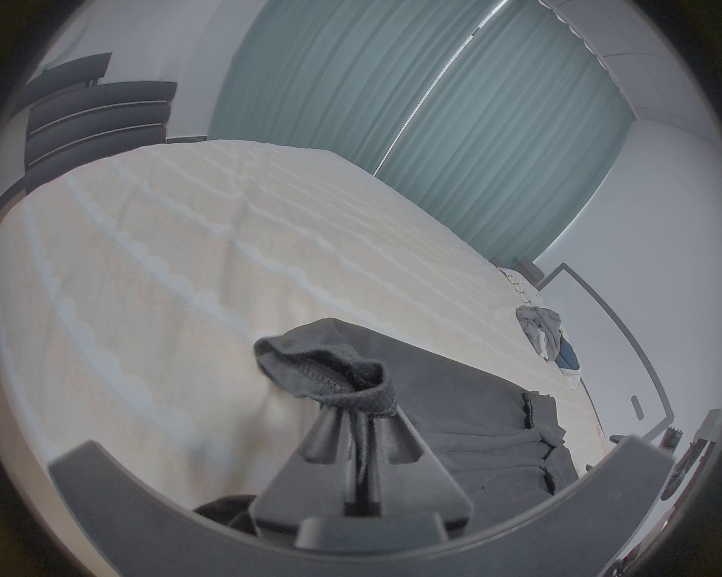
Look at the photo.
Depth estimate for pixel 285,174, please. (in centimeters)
37.3 cm
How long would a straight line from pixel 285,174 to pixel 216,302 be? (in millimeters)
363 mm
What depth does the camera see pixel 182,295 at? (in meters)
0.112 m
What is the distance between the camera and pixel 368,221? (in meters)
0.414 m
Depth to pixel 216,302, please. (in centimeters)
12.7 cm
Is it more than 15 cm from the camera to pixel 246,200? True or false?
true
